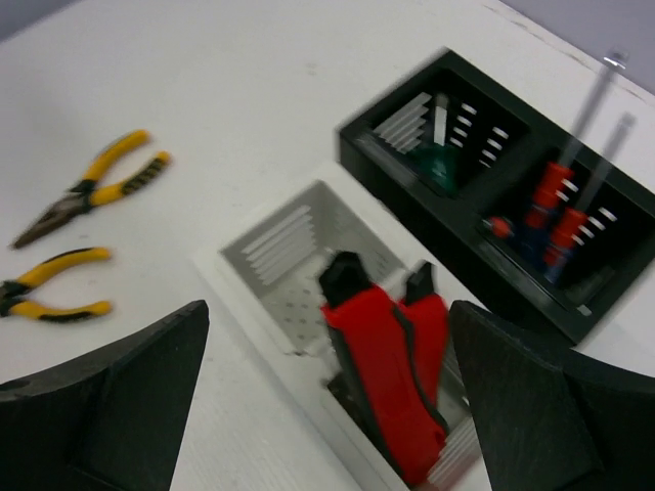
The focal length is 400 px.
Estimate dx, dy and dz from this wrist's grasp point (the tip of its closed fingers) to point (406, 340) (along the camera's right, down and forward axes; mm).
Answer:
(34, 16, 25)

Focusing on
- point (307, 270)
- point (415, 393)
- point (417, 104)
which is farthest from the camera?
point (307, 270)

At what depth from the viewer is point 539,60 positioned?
17.52 inches

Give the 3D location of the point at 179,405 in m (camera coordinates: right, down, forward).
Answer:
(-0.046, 0.048, 0.121)

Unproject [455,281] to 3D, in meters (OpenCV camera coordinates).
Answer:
(0.066, 0.018, 0.215)

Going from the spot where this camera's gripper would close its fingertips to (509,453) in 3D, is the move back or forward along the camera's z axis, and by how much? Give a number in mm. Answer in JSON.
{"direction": "back", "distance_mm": 47}

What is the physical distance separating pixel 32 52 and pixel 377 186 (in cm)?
48.0

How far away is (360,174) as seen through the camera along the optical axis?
27.1 cm

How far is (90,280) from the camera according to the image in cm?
35.9

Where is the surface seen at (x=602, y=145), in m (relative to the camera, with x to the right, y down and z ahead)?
(0.271, -0.103, 0.399)

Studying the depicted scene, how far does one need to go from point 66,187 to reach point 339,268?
1.222 ft

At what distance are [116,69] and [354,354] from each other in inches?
18.37

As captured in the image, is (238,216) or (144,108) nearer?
(238,216)

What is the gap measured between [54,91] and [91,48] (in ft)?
0.23

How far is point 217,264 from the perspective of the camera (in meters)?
0.22

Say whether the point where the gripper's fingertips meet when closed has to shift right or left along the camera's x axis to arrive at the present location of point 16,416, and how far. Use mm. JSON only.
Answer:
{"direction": "left", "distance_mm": 45}

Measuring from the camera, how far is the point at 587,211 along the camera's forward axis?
0.26 metres

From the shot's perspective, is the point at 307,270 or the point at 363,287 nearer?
the point at 363,287

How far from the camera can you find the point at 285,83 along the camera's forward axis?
442 millimetres

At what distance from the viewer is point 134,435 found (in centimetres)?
9.4

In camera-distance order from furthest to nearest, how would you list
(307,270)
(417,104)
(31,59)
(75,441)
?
(31,59), (307,270), (417,104), (75,441)

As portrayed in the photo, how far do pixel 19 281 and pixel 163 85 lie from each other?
9.78 inches

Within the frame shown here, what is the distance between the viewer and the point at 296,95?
43.5 cm

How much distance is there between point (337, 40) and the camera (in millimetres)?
465

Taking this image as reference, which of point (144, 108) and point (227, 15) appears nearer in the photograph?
point (144, 108)

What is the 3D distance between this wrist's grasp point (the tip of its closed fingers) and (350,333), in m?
0.02

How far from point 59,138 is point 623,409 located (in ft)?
1.68
